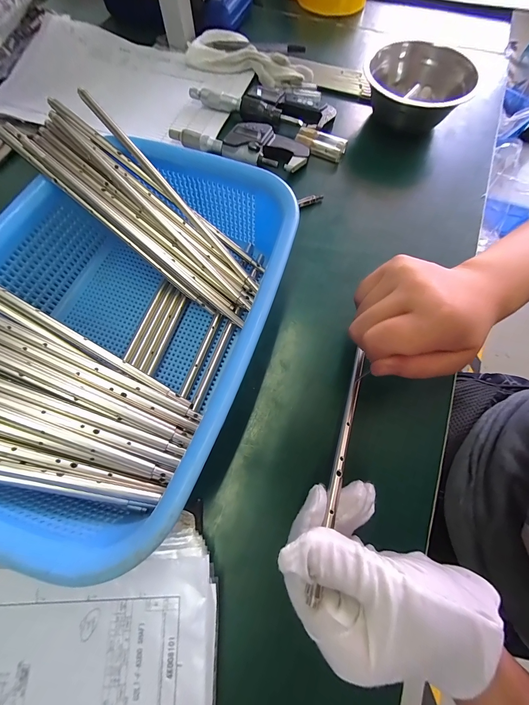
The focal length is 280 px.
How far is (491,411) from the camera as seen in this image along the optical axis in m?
0.313

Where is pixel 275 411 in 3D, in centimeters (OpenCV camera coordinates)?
(0.9, 4.9, 23.4)

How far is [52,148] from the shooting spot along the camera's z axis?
0.223m

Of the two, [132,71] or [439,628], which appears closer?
[439,628]

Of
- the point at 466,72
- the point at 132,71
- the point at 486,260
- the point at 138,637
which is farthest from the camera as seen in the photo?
the point at 132,71

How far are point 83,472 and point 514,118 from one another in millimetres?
1881

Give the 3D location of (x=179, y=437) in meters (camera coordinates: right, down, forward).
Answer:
(-0.061, 0.061, 0.204)

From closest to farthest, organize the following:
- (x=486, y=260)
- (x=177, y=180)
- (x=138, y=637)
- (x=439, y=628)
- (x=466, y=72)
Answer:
(x=439, y=628), (x=138, y=637), (x=486, y=260), (x=177, y=180), (x=466, y=72)

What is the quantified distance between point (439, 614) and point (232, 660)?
0.426 feet

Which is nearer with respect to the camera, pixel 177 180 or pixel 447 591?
pixel 447 591

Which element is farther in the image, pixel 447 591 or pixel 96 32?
pixel 96 32

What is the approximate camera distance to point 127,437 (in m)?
0.192

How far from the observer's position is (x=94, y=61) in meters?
0.394

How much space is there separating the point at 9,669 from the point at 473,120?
2.152 ft

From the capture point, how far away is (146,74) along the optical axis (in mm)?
388

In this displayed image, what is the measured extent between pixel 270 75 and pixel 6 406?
0.462 metres

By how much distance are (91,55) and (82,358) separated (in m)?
0.472

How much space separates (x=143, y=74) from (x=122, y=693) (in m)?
0.625

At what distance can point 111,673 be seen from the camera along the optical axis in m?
0.166

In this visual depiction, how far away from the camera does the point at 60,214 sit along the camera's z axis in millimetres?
240

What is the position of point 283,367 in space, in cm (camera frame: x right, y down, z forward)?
(1.6, 1.3, 24.6)

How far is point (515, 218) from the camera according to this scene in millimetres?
832

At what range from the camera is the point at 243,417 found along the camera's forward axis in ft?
0.761
